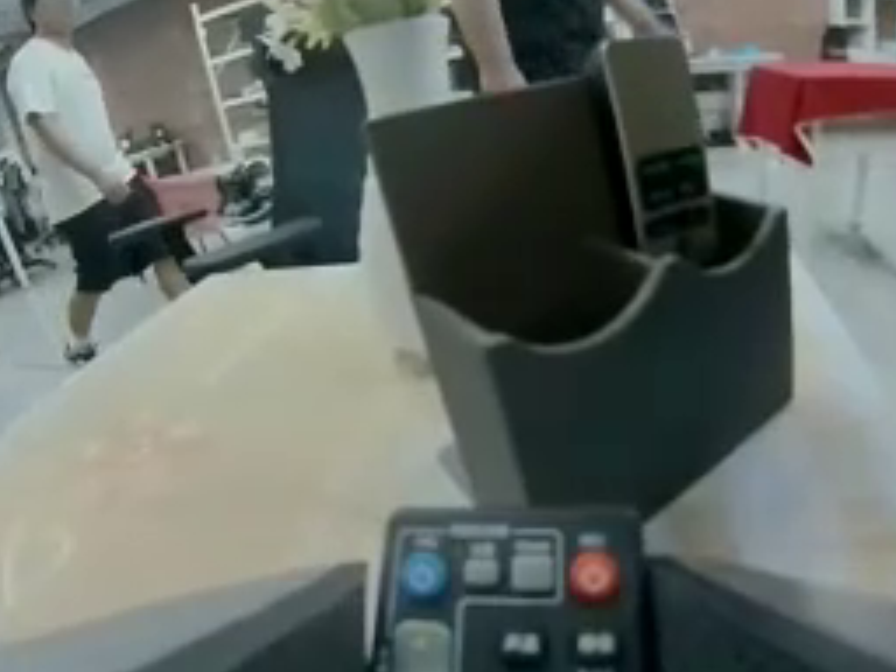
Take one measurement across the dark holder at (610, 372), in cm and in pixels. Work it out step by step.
Actual size ≈ 17.3 cm
Edges: (549, 86), (667, 500)
Size in pixels = √((667 - 549)² + (500 - 86)²) = 430 px
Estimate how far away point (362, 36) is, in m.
0.262
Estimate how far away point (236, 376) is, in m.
0.362
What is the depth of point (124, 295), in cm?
297.9
